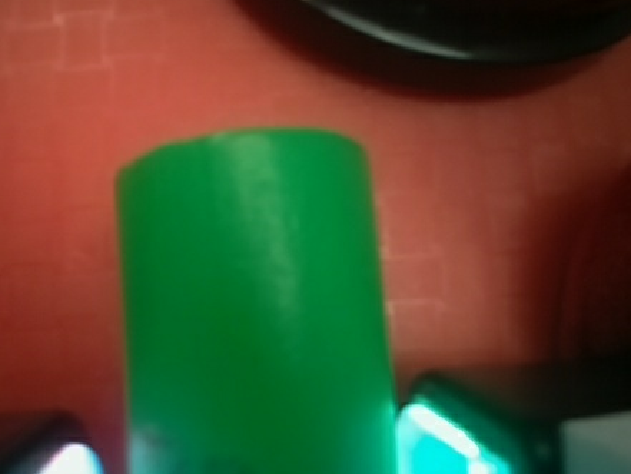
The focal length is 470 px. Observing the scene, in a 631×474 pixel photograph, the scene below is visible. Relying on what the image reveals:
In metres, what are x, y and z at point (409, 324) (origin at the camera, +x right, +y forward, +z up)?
(0.015, 0.078, -0.014)

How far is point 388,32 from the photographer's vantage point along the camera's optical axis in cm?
7.5

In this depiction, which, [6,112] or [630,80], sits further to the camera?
[630,80]

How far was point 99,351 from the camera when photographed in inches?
2.67

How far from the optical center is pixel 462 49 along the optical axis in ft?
0.250

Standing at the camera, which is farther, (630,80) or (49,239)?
(630,80)

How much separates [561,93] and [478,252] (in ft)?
0.111

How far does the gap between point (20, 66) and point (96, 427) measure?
6.0 centimetres

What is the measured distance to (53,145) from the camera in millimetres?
71

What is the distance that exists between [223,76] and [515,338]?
0.212 ft

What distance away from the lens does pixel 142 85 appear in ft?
0.247

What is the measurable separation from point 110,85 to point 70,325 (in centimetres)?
3.9

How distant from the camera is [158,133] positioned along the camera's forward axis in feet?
0.245

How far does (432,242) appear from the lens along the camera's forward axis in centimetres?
8.0

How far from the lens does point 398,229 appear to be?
8.0 centimetres

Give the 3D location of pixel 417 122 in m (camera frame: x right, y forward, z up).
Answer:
(0.017, 0.083, 0.019)

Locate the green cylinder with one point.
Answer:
(253, 367)
